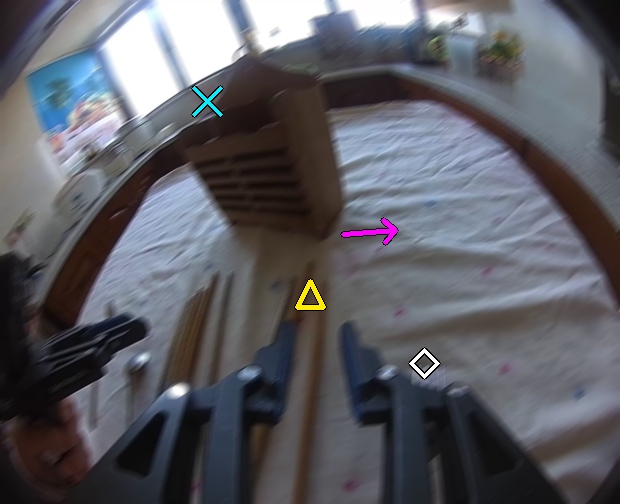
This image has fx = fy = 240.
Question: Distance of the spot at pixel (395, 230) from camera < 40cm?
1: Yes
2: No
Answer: 1: Yes

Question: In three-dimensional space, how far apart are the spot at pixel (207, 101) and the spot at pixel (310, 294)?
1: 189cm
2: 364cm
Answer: 1: 189cm

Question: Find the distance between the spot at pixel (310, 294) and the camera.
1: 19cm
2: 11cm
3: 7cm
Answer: 1: 19cm

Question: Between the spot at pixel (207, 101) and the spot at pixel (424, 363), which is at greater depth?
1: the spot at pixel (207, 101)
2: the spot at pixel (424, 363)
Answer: 1: the spot at pixel (207, 101)

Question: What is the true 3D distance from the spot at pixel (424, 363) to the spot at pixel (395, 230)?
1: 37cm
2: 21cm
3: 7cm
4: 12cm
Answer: 4: 12cm

